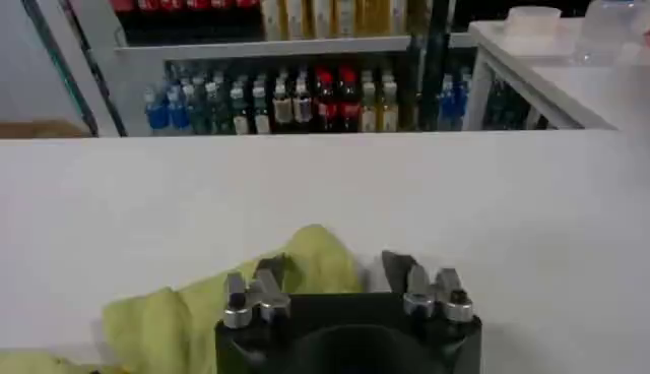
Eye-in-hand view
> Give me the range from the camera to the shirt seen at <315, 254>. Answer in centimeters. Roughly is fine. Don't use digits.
twenty-three centimetres
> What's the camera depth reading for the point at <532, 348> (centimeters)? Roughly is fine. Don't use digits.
eighteen centimetres
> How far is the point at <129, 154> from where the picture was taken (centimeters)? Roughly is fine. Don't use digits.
thirty-six centimetres
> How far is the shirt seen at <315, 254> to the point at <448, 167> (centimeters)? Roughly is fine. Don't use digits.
seventeen centimetres
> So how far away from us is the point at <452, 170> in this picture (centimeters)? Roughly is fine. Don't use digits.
thirty-two centimetres
